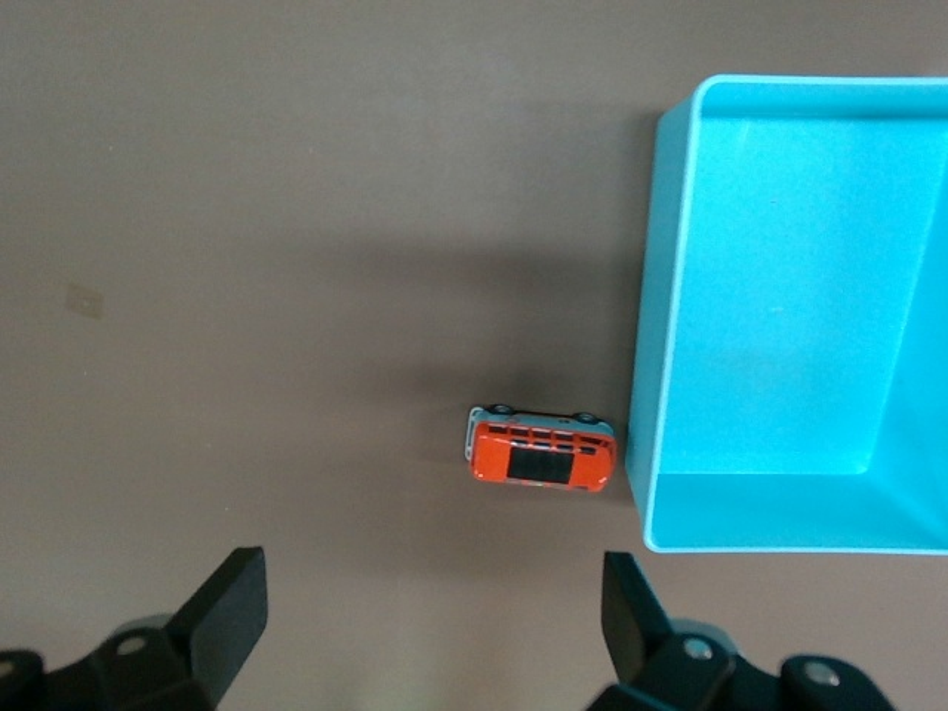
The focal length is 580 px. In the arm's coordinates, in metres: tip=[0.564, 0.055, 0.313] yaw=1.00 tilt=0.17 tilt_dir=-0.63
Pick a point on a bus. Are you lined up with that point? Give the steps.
Bus: pixel (542, 452)
Spot straight below the gripper: (464, 320)
Offset right in the image ≈ 0.058 m
Offset up in the image ≈ -0.084 m
Image right, in the arm's axes = (cos(yaw), sin(yaw)) = (cos(1.00), sin(1.00)) = (0.540, 0.841)
Image up, in the arm's axes = (-sin(yaw), cos(yaw)) = (-0.841, 0.540)
Move = offset right * image right + offset up * image up = 0.058 * (0.540, 0.841) + (-0.084) * (-0.841, 0.540) = (0.102, 0.003) m
Goal = tip + move = (0.564, 0.055) + (0.102, 0.003) = (0.666, 0.058) m
Length of the move = sqrt(0.102^2 + 0.003^2) = 0.102 m
Lined up (within 0.02 m)? 0.102 >= 0.02, so no
